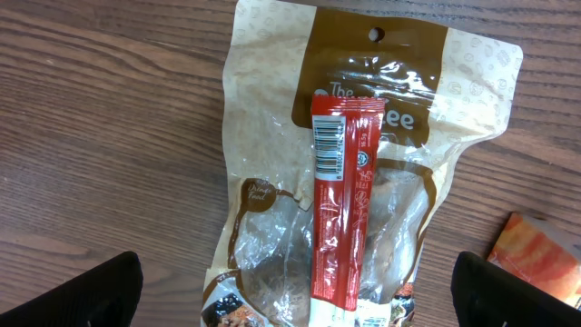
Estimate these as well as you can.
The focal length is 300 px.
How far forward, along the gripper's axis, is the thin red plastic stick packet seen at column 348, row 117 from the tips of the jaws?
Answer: About 2.5 in along the axis.
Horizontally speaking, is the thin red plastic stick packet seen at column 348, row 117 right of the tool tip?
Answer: yes
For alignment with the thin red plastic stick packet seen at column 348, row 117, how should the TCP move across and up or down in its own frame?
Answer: You'd move 1.1 in right and 1.2 in up.
